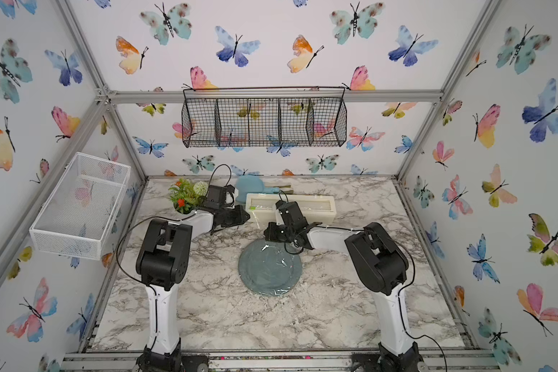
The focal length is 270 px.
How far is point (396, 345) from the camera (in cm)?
63.2
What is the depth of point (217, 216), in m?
0.81
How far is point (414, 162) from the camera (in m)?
1.17
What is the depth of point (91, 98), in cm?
91.3
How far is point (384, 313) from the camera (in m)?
0.61
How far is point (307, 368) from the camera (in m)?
0.77
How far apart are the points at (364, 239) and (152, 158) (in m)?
0.94
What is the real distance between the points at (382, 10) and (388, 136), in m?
0.47
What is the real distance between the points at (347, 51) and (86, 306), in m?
1.18
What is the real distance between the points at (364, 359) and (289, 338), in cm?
21.3
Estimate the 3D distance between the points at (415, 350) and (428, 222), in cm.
59.3
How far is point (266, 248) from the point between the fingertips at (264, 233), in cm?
7.2
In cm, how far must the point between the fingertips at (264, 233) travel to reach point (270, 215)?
7.3
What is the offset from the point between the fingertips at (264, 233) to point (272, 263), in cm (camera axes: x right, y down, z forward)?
2.7, 9.6, -8.8
